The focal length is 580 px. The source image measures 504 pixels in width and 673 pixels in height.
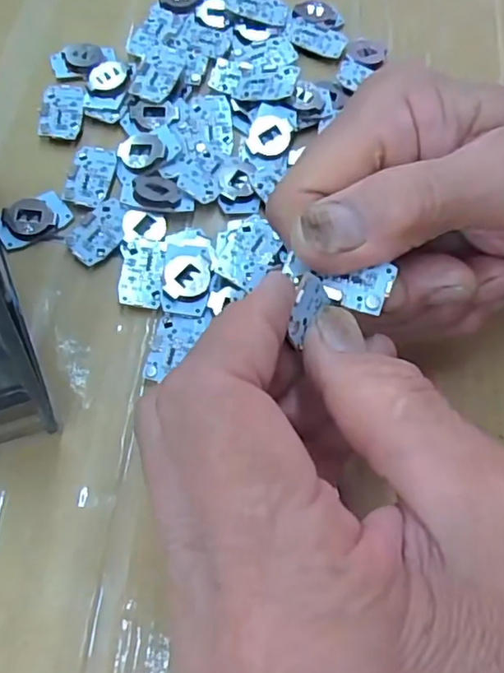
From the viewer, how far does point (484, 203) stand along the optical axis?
0.16 meters

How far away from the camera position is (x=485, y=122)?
0.17 m

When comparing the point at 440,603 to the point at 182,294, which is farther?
the point at 182,294

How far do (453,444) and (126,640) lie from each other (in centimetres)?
12.2

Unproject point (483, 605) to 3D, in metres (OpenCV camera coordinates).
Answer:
(0.039, 0.046, 0.099)

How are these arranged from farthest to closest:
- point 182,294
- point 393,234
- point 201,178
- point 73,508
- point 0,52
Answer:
point 0,52, point 201,178, point 182,294, point 73,508, point 393,234

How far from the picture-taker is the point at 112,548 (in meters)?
0.18

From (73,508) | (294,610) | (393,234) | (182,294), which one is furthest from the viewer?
(182,294)

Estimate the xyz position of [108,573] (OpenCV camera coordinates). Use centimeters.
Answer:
(-4.6, 7.6, 18.2)

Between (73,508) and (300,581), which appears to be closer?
(300,581)

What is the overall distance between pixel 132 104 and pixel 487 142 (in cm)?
15.7

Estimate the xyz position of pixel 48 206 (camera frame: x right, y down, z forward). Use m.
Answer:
(-0.084, -0.053, 0.235)

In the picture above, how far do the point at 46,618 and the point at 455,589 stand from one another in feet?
0.43

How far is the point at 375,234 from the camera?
0.16 m

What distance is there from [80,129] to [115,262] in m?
0.07

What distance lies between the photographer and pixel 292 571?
8.9cm

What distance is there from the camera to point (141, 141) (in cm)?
24.5

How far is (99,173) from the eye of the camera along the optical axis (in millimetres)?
241

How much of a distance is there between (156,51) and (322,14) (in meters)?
0.09

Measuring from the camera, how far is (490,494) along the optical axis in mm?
110

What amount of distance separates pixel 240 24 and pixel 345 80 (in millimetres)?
60

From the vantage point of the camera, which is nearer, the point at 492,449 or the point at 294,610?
the point at 294,610

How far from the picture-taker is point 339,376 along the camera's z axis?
13.3cm
